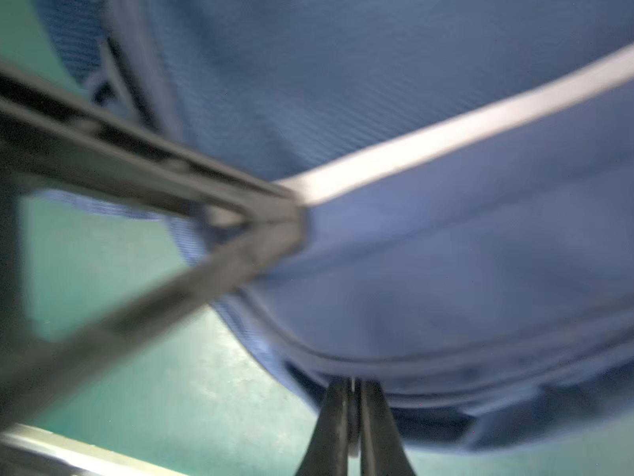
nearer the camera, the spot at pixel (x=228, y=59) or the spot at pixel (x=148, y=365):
spot at pixel (x=228, y=59)
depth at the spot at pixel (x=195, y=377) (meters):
0.22
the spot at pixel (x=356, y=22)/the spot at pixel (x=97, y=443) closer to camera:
spot at pixel (x=356, y=22)
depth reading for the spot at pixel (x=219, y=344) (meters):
0.21
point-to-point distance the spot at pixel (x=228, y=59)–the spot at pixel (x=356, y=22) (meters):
0.04
